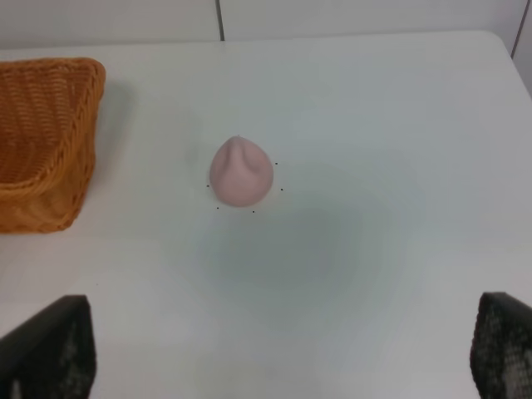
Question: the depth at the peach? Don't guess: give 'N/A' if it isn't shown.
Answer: About 48.1 centimetres

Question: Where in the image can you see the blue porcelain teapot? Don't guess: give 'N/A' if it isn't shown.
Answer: N/A

